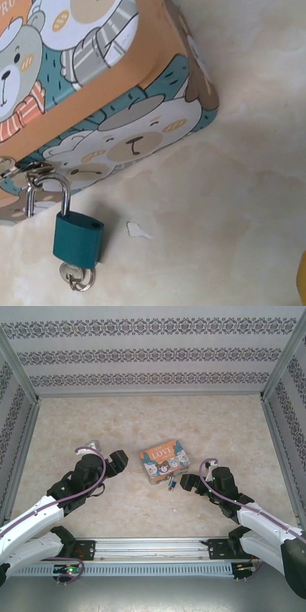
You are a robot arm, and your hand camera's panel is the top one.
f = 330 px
tool tip to the LOVE box at (36, 66) along axis = 52 mm
Tool tip up/down in camera frame to the LOVE box at (36, 66) = Up
end effector lateral offset to the key at (75, 278) = Left: 33 mm
the LOVE box at (36, 66) lateral side = Left
the key at (75, 278) offset above or below gripper aim (wrist camera) = Down: 70 mm
